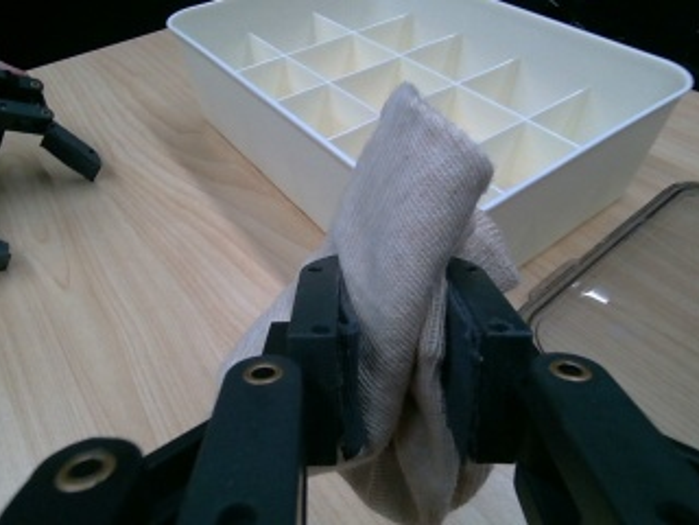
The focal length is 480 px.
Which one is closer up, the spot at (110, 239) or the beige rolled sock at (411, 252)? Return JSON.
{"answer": "beige rolled sock at (411, 252)"}
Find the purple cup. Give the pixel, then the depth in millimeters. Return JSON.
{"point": null, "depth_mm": null}
